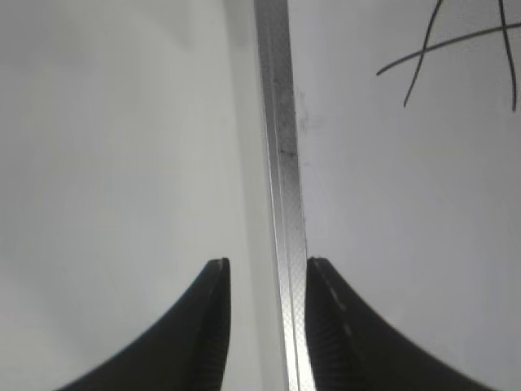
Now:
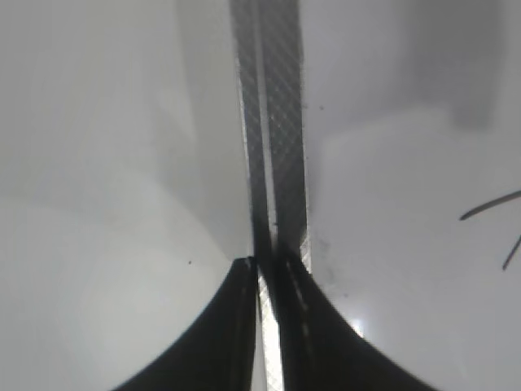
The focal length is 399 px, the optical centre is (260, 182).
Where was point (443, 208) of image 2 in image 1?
[369, 74]
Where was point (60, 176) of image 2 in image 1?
[159, 59]
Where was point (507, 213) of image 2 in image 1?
[404, 77]
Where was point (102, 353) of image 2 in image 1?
[172, 179]
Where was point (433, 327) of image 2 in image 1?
[370, 153]
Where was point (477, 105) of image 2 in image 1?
[382, 14]
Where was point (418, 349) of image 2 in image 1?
[362, 169]
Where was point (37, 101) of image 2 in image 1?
[151, 15]
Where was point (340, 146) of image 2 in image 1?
[312, 38]
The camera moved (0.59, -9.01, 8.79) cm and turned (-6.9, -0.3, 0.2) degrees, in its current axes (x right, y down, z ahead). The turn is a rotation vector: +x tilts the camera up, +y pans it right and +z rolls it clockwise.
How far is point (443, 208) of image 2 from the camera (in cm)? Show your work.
In image 1: (369, 74)
Lens distortion: small
Corrected for the turn = (369, 74) rotated by (6.9, 0.3, -0.2) degrees = (375, 20)
Shift in y = 20 - 208 = -188 px
Pixels from centre = 20 - 182 = -162 px
Depth = (focal length * move down - pixels from centre * move ahead) / shift = (399 * (-9.01) - (-162) * 8.79) / (-188) = (-3594.99 - (-1423.98)) / (-188) = -2171.01 / (-188) = 11.5 cm
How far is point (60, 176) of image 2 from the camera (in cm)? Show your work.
In image 1: (159, 59)
Lens distortion: small
Corrected for the turn = (159, 59) rotated by (6.9, 0.3, -0.2) degrees = (156, 5)
Shift in y = 5 - 176 = -171 px
Pixels from centre = 5 - 182 = -177 px
Depth = (focal length * move down - pixels from centre * move ahead) / shift = (399 * (-9.01) - (-177) * 8.79) / (-171) = (-3594.99 - (-1555.83)) / (-171) = -2039.16 / (-171) = 11.9 cm
